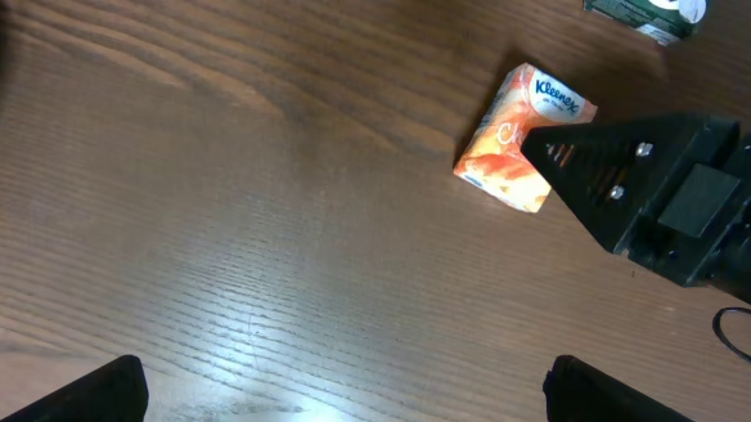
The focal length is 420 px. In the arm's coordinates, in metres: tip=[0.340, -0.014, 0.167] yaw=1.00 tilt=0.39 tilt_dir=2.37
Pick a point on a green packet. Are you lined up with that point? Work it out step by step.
Green packet: pixel (666, 19)
Where the gripper would land: (317, 265)
Error right in the image ≈ 0.208 m
Error up in the image ≈ 0.152 m
Image right, in the arm's axes = (cos(yaw), sin(yaw)) = (cos(1.00), sin(1.00)) = (0.540, 0.841)
Image up, in the arm's axes = (-sin(yaw), cos(yaw)) = (-0.841, 0.540)
Move = error right * image right + error up * image up = 0.208 * (0.540, 0.841) + 0.152 * (-0.841, 0.540) = (-0.016, 0.257) m
New position = tip + move = (0.340, -0.014) + (-0.016, 0.257) = (0.324, 0.243) m
Length of the move = sqrt((-0.016)^2 + 0.257^2) = 0.257 m
Lined up (within 0.02 m)? 0.257 >= 0.02, so no
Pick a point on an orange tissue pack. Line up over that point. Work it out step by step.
Orange tissue pack: pixel (535, 102)
Where the gripper would land: (317, 265)
Error right in the image ≈ 0.124 m
Error up in the image ≈ 0.100 m
Image right, in the arm's axes = (cos(yaw), sin(yaw)) = (cos(1.00), sin(1.00)) = (0.540, 0.841)
Image up, in the arm's axes = (-sin(yaw), cos(yaw)) = (-0.841, 0.540)
Move = error right * image right + error up * image up = 0.124 * (0.540, 0.841) + 0.100 * (-0.841, 0.540) = (-0.017, 0.158) m
New position = tip + move = (0.340, -0.014) + (-0.017, 0.158) = (0.323, 0.144) m
Length of the move = sqrt((-0.017)^2 + 0.158^2) = 0.159 m
Lined up before moving (within 0.02 m)? 0.159 >= 0.02, so no
